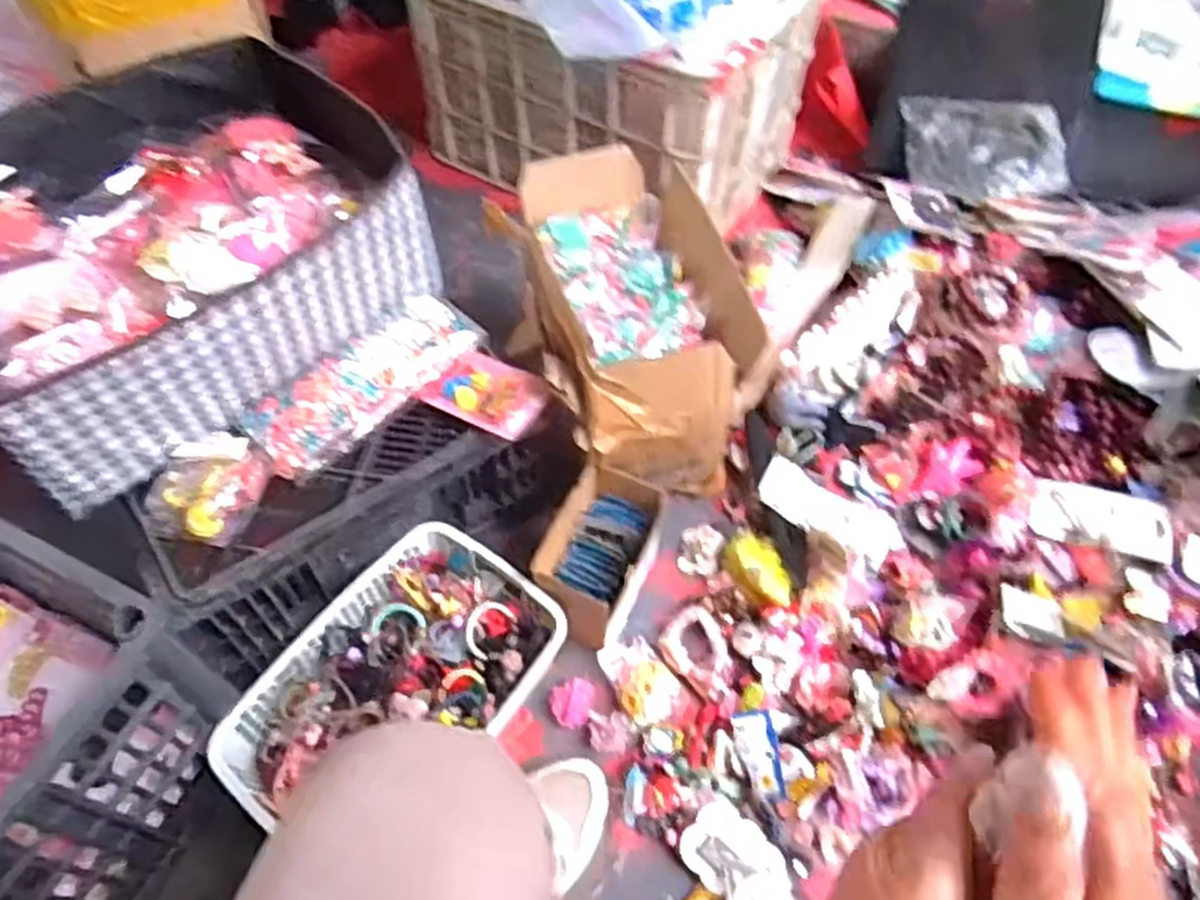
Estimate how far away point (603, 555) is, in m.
0.800
